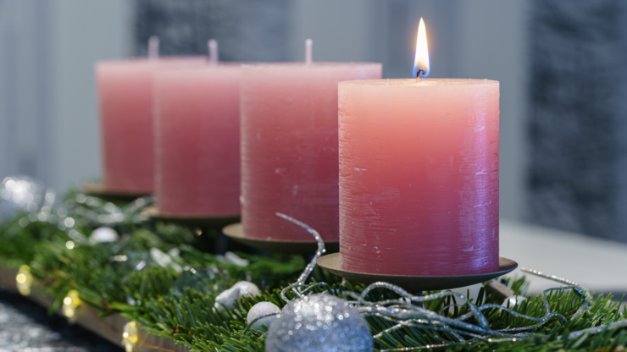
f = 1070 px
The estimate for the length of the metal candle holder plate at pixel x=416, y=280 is 8.4 cm.
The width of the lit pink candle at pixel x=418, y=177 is 6.7 cm.
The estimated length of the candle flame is 2.7 cm.
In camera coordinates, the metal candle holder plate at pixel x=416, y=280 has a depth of 45.3 cm.
